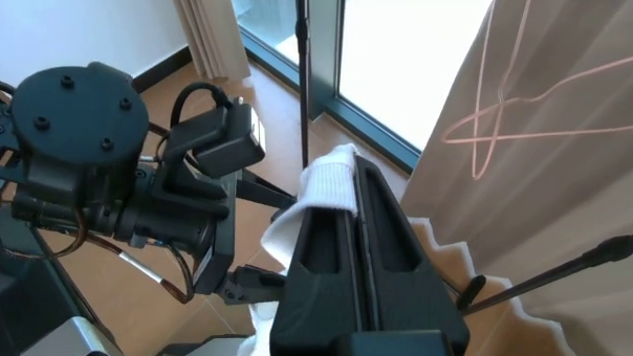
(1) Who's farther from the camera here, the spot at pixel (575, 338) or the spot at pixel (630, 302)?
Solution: the spot at pixel (575, 338)
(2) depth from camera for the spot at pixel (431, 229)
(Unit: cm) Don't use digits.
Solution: one hundred forty-one centimetres
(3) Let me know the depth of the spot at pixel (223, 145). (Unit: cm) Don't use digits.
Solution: twenty-four centimetres
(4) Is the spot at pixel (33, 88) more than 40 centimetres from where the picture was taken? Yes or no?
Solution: no
